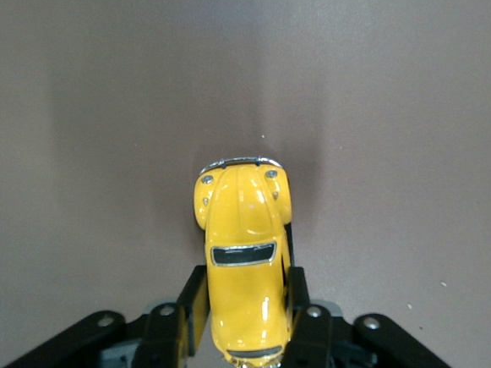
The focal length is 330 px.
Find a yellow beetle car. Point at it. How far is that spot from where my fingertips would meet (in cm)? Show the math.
Where the fingertips would meet: pixel (251, 285), depth ≈ 16.4 cm
Yellow beetle car: pixel (241, 194), depth ≈ 13.9 cm
Forward = object depth - fingertip depth = 13.9 - 16.4 = -2.5 cm
Right of the fingertips ≈ -0.2 cm
Down from the fingertips ≈ -4.8 cm
Straight-line distance = sqrt(forward^2 + right^2 + down^2) = sqrt((-2.5)^2 + (-0.2)^2 + (-4.8)^2) = 5.4 cm
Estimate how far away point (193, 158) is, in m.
0.166
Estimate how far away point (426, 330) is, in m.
0.182
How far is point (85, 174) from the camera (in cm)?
16.5
